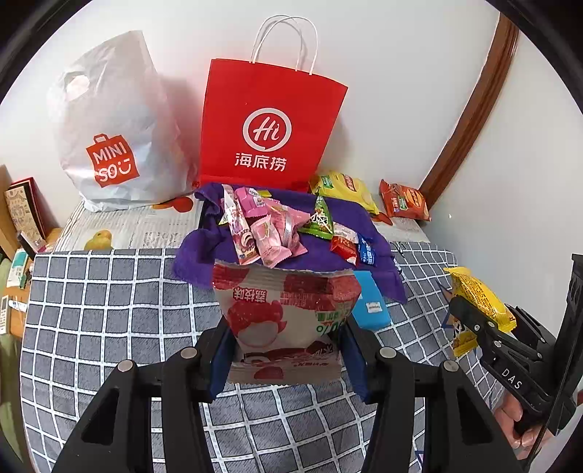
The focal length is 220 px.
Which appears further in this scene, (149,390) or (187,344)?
(187,344)

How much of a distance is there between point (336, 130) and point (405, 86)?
22.4cm

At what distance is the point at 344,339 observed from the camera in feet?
0.309

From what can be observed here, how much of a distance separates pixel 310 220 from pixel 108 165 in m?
0.375

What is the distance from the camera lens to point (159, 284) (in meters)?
0.263

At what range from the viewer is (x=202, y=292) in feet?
0.922

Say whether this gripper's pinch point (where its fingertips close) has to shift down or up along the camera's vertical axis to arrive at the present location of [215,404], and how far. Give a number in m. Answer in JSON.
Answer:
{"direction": "down", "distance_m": 0.129}

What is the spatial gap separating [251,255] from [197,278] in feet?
0.292

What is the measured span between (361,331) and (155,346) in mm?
239

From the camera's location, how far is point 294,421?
0.651 feet

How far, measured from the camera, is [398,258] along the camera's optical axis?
0.439 meters

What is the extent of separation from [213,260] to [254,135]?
0.222 metres

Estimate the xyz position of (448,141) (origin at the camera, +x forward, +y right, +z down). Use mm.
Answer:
(509, 511, -353)

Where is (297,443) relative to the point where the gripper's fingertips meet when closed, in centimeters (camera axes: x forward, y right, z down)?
(4.7, 1.1, 17.3)

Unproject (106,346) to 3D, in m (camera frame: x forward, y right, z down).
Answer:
(0.188, -0.221, 0.114)

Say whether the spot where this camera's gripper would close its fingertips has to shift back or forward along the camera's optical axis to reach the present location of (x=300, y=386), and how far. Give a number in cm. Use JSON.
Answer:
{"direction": "forward", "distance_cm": 10.2}

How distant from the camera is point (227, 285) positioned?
7.8 centimetres

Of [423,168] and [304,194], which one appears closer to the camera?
[304,194]

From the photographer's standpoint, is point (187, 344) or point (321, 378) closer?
point (321, 378)

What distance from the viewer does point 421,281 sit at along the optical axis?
415 mm

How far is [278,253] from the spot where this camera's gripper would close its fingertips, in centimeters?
18.2

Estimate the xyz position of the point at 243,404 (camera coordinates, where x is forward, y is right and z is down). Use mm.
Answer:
(201, -48, 167)

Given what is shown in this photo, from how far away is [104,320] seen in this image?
0.680 feet

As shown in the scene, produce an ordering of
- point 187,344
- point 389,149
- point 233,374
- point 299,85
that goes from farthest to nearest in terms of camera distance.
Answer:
point 389,149
point 299,85
point 187,344
point 233,374

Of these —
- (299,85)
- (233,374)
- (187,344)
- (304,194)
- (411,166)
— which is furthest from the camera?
(411,166)

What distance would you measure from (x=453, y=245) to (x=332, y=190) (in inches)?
17.95

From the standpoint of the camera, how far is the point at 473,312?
0.132 m
